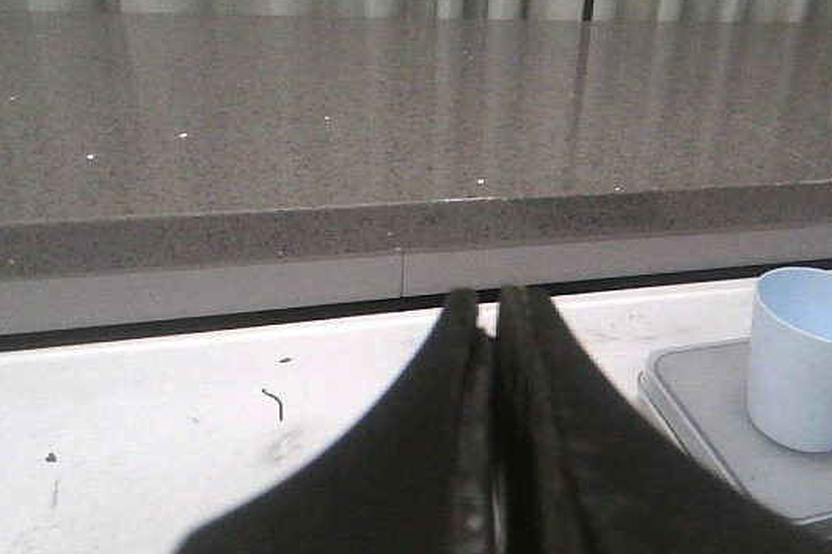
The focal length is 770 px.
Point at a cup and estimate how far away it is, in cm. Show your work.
Pixel: (823, 396)
Edges: (811, 450), (831, 272)
Apparent size = √((831 - 811)² + (450 - 272)²) = 179 px
Physical size ≈ 10.0 cm
Distance from the camera = focal length × physical size / apparent size = 770 × 10.0 / 179 = 43.0 cm
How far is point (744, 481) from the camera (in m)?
0.415
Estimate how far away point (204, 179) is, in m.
0.581
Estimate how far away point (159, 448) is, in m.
0.457
